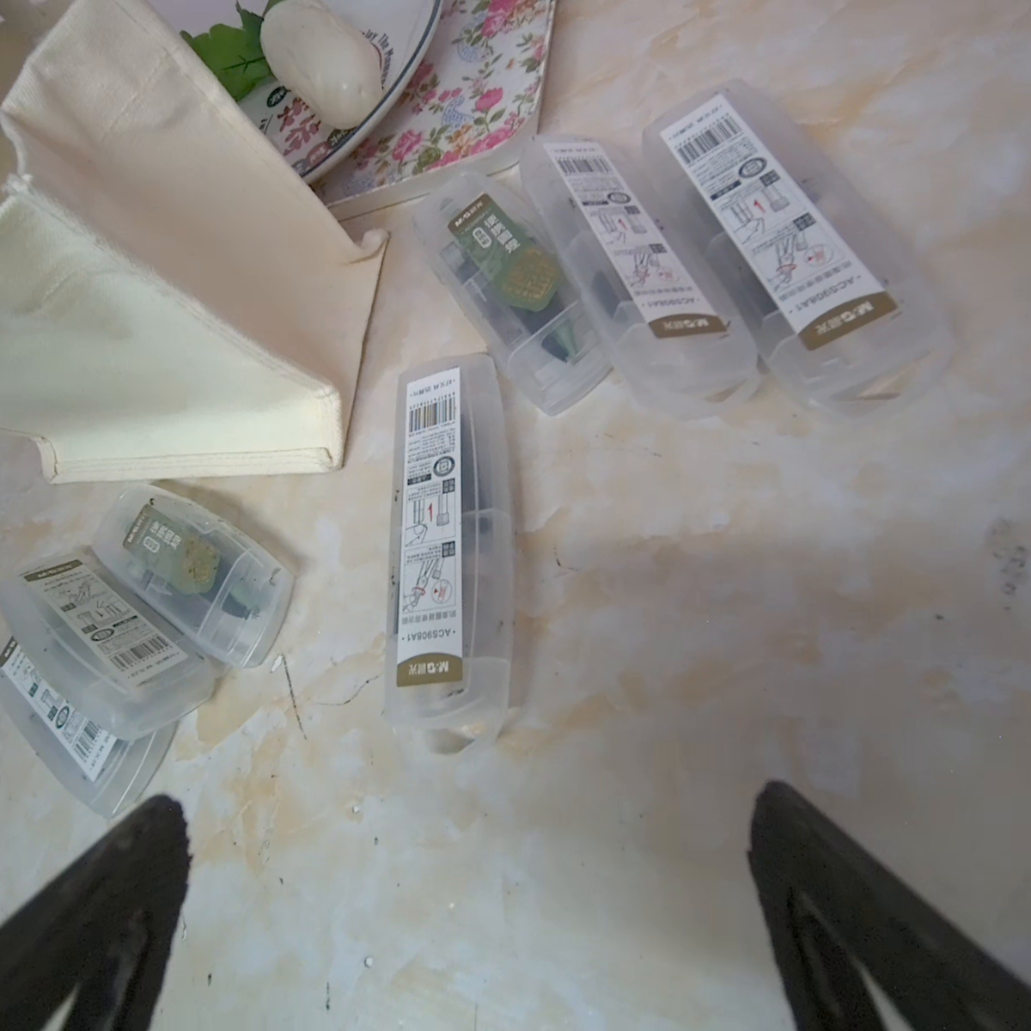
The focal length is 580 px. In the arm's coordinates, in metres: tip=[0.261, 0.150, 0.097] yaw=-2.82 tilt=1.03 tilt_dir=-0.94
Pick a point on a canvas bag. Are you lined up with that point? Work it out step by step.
Canvas bag: at (143, 320)
Spot straight below the gripper: (611, 827)
Error right in the picture ≈ -0.125 m
Error up in the picture ≈ 0.146 m
Picture right, in the arm's axes = (cos(yaw), sin(yaw)) = (cos(-2.82), sin(-2.82)) = (-0.949, -0.316)
Picture up, in the arm's axes = (-sin(yaw), cos(yaw)) = (0.316, -0.949)
Move = error right × picture right + error up × picture up = -0.125 × (-0.949, -0.316) + 0.146 × (0.316, -0.949) = (0.165, -0.099) m
Target = tip + move = (0.261, 0.150) + (0.165, -0.099) = (0.426, 0.051) m
Length of the move = √(0.165² + (-0.099)²) = 0.192 m
Lined up (within 0.02 m)? 0.192 ≥ 0.02, so no
